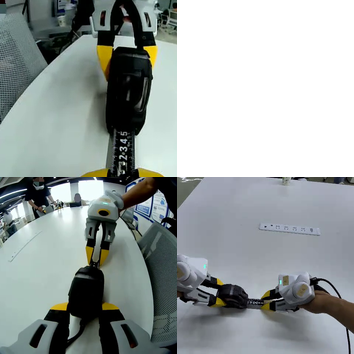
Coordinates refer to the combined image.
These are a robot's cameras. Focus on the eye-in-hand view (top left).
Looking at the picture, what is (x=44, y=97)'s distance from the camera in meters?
0.23

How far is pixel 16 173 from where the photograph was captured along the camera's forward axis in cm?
12.3

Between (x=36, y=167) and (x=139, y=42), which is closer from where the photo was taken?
(x=36, y=167)

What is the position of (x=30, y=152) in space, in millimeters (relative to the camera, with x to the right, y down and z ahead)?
(-74, 73, 145)

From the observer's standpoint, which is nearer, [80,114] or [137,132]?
[137,132]

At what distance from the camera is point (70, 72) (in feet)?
0.94

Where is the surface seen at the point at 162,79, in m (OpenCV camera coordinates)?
(0.142, -0.020, 0.238)

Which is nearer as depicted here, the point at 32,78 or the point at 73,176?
the point at 73,176

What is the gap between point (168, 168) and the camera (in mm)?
111

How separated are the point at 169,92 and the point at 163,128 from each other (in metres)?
0.08

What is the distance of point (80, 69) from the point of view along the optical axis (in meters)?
0.29

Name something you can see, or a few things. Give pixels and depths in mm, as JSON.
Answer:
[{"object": "case", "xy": [129, 88], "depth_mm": 131}, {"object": "blade", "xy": [123, 157], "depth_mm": 118}]

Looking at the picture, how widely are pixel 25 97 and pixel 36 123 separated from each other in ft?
0.23

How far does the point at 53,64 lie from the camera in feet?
1.08

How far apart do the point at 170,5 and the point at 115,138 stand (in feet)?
19.38

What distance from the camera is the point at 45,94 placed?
234 mm

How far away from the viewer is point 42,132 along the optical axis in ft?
0.55

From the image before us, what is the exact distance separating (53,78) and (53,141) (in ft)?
0.48
